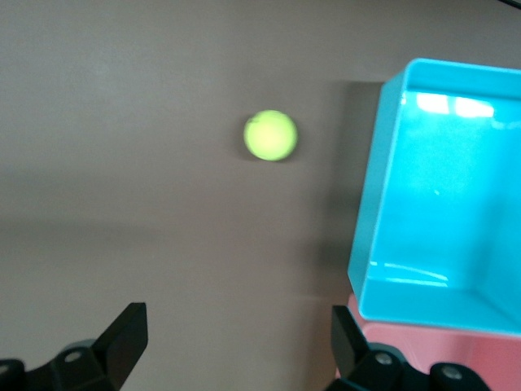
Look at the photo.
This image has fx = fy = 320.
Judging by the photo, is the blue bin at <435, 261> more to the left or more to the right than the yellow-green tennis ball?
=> Right
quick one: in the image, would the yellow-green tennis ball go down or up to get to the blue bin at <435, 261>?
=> Down
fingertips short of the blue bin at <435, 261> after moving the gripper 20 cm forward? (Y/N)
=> Y
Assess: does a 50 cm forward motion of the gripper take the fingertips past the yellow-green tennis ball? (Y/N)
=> Y
